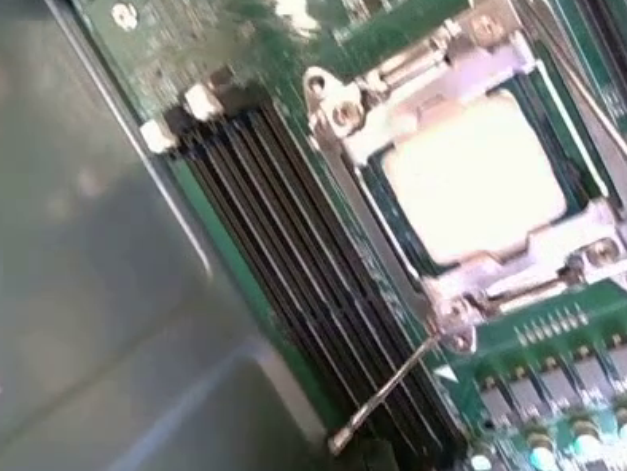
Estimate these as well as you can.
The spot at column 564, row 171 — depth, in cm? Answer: 17.3 centimetres
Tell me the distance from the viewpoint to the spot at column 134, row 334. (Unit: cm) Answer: 17.8 centimetres
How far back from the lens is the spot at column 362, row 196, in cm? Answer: 19.8 centimetres
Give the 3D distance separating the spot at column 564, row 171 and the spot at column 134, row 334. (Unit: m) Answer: 0.129 metres
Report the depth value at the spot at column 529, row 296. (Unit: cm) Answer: 18.6 centimetres
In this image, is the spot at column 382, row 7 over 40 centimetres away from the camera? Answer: no
